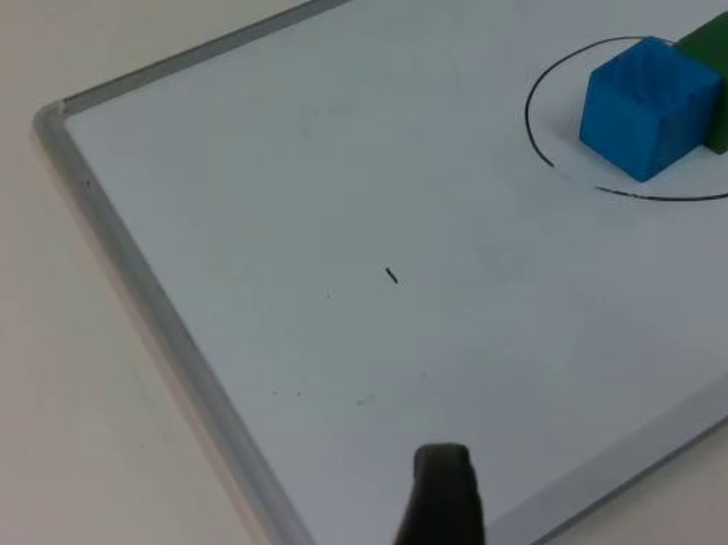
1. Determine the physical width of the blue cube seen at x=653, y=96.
7.5 centimeters.
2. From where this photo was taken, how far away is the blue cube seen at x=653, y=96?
48.7 centimeters.
